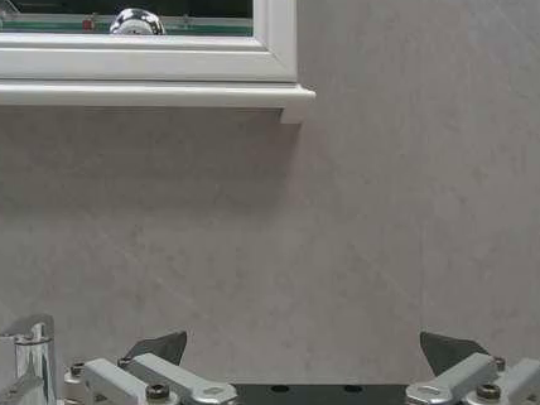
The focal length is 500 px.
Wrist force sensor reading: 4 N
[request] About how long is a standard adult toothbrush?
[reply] A standard adult toothbrush is about 19 centimetres long.
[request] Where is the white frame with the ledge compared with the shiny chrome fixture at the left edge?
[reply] Above it
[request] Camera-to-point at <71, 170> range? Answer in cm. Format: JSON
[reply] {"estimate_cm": 65.1}
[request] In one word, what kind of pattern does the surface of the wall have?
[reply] Mottled
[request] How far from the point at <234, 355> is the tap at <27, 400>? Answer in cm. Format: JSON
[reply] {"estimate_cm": 25.1}
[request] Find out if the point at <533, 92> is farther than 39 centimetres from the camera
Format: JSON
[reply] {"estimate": true}
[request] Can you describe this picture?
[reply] A gripper with dark-tipped fingers is in front of a grey wall, with part of a white-framed fitting at the upper left and a shiny chrome fixture at the lower left.
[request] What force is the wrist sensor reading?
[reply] The wrist sensor is reading 4 N.
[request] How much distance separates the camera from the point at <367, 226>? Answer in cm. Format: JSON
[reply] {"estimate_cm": 67.0}
